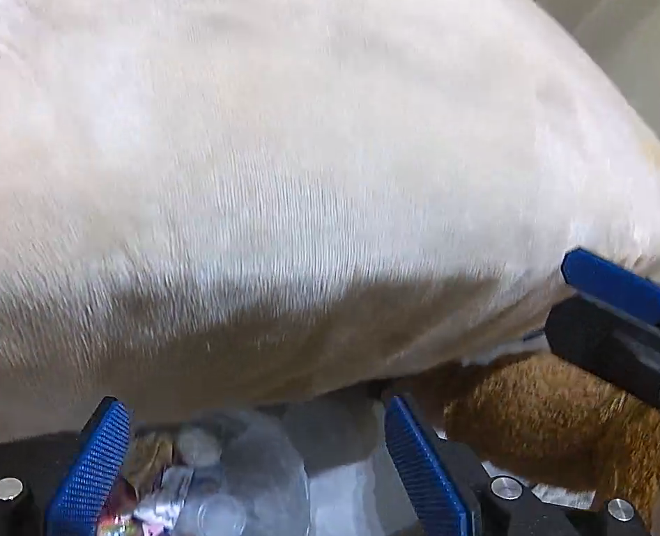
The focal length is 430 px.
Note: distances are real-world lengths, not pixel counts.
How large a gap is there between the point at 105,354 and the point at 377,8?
0.724 feet

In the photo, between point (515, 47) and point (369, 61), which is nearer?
point (369, 61)

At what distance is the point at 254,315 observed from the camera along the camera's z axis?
0.15 metres

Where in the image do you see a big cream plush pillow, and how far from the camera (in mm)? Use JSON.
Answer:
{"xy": [152, 143], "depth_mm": 119}

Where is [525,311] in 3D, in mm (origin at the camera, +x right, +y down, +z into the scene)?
(142, 29, 288)

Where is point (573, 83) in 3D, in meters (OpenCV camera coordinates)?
(0.283, -0.209, 0.399)

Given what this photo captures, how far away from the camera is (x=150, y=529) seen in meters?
0.39

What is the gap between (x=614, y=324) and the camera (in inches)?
3.84

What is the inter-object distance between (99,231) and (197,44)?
8.2 centimetres

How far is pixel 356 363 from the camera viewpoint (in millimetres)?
234

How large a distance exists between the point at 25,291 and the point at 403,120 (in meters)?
0.16

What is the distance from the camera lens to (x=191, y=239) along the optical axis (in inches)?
4.81

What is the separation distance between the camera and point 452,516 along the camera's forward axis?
0.07 meters

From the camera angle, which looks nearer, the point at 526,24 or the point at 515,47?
the point at 515,47

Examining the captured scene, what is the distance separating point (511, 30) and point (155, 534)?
26.31 inches

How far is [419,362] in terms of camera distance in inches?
11.51

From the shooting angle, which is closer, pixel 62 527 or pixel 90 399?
pixel 62 527

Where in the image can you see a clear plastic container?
(228, 534)

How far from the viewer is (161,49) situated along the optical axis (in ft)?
0.43
